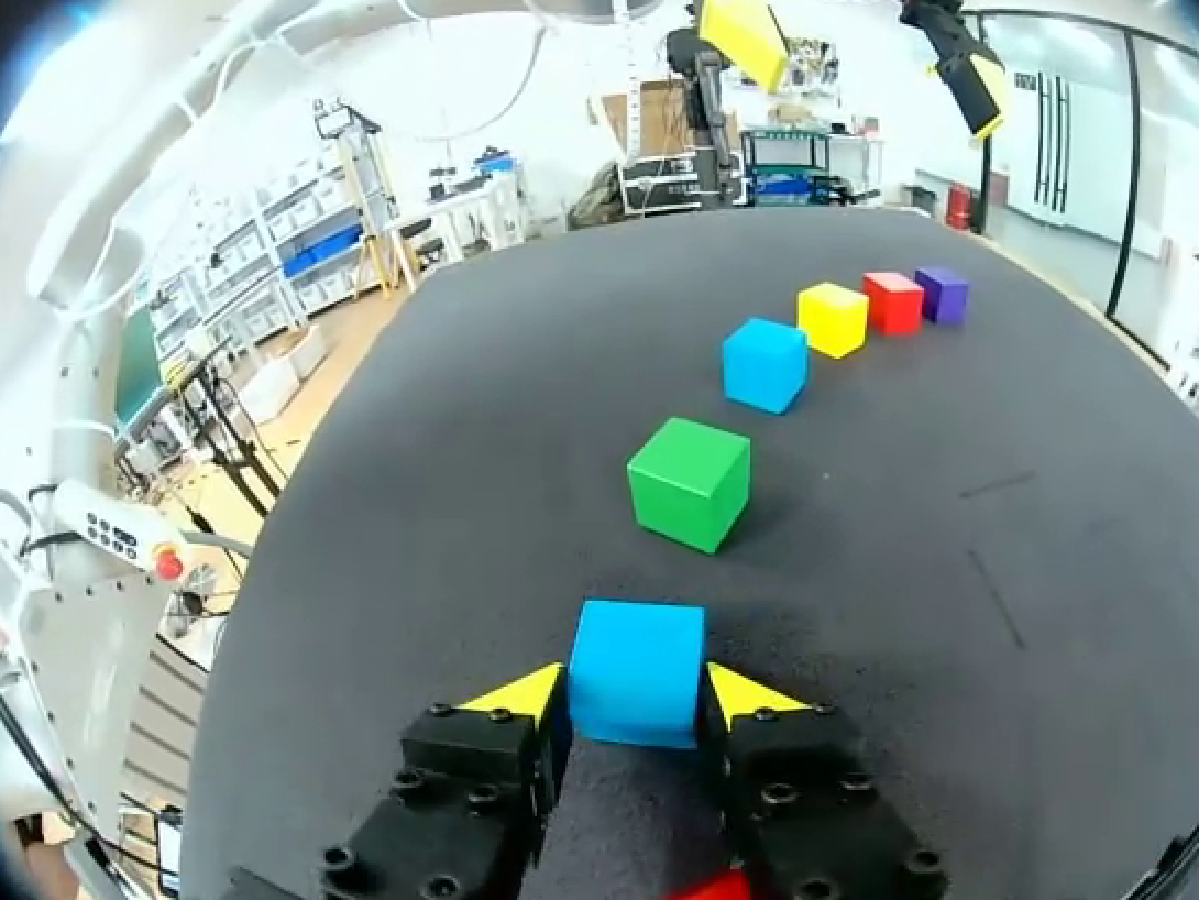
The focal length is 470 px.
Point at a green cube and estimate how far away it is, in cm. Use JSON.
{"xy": [691, 485], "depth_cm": 13.8}
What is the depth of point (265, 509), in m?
1.114
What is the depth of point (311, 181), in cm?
253.1
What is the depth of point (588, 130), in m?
2.922
